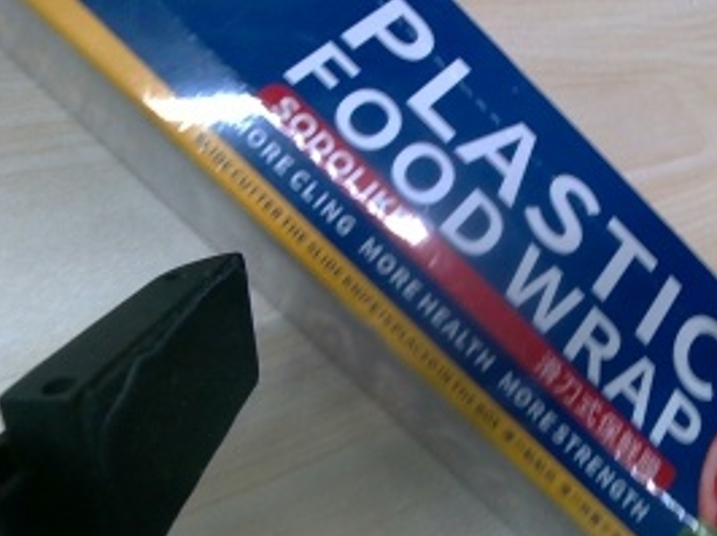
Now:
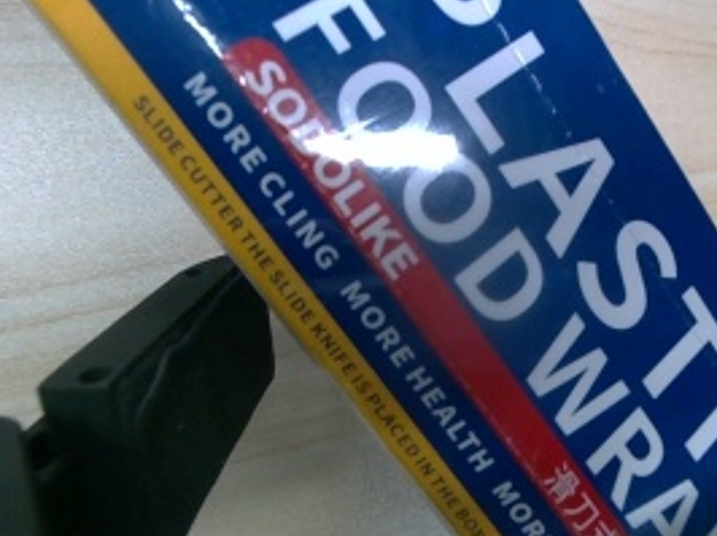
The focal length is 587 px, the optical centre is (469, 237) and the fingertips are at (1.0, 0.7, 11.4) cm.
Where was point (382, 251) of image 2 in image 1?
[384, 214]
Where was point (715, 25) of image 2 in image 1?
[601, 60]
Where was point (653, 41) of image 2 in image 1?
[555, 79]
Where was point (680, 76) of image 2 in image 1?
[583, 102]
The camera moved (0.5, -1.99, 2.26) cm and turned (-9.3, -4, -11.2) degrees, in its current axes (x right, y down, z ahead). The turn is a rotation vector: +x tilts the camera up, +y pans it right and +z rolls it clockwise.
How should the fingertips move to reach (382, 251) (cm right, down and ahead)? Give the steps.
In image 1: (384, 214)
Lens distortion: small
Corrected for the turn = (384, 214) rotated by (9.3, 4, 11.2) degrees = (439, 106)
Shift in y = 106 − 251 = -145 px
Pixels from centre = 106 − 237 = -131 px
Depth = (focal length × move down − pixels from centre × move ahead) ÷ shift = (587 × (-1.99) − (-131) × 2.26) ÷ (-145) = (-1168.13 − (-296.06)) ÷ (-145) = -872.07 ÷ (-145) = 6.0 cm
Right of the camera = (x − centre x) × depth ÷ focal length = (382 − 469) × 6.0 ÷ 587 = -0.9 cm
Down from the camera = (y − centre y) × depth ÷ focal length = (251 − 237) × 6.0 ÷ 587 = 0.1 cm
From the fingertips = (right, down, depth) − fingertips = (-0.9, 0.1, 6.0) − (1.0, 0.7, 11.4) = (-1.9, -0.6, -5.4) cm
Would the fingertips close on that exact spot? no
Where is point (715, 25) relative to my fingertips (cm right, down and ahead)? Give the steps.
In image 1: (601, 60)
Lens distortion: small
Corrected for the turn = (601, 60) rotated by (9.3, 4, 11.2) degrees = (699, -18)
Shift in y = -18 − 25 = -43 px
Pixels from centre = -18 − 237 = -255 px
Depth = (focal length × move down − pixels from centre × move ahead) ÷ shift = (587 × (-1.99) − (-255) × 2.26) ÷ (-43) = (-1168.13 − (-576.3)) ÷ (-43) = -591.83 ÷ (-43) = 13.8 cm
Right of the camera = (x − centre x) × depth ÷ focal length = (715 − 469) × 13.8 ÷ 587 = 5.8 cm
Down from the camera = (y − centre y) × depth ÷ focal length = (25 − 237) × 13.8 ÷ 587 = -5.0 cm
From the fingertips = (right, down, depth) − fingertips = (5.8, -5.0, 13.8) − (1.0, 0.7, 11.4) = (4.8, -5.7, 2.4) cm
Would the fingertips close on that exact spot? no
